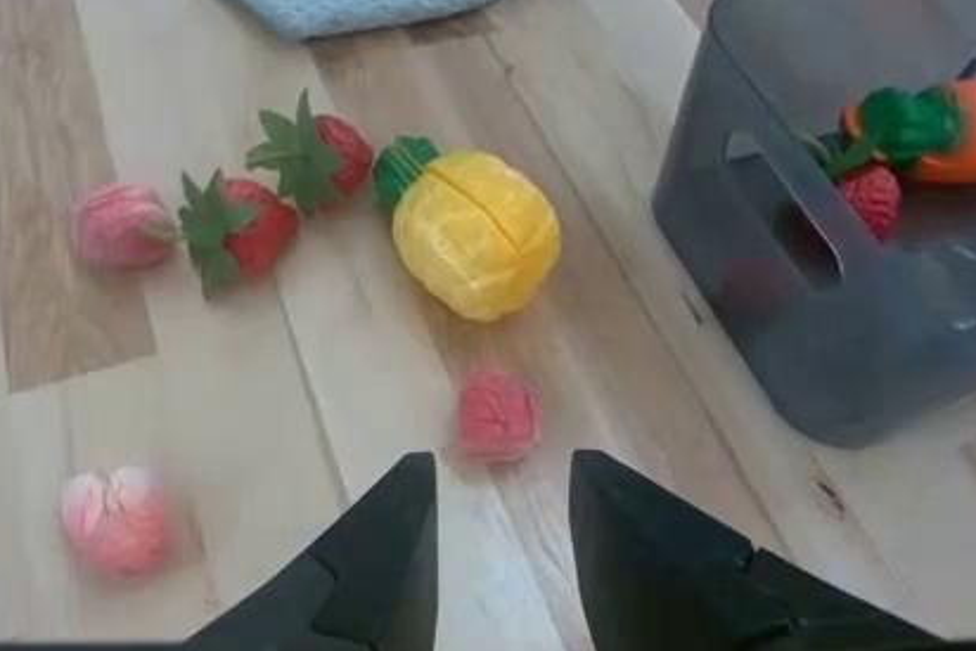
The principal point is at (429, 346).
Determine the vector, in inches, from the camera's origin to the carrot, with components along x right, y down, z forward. (8.0, -3.2, 11.3)
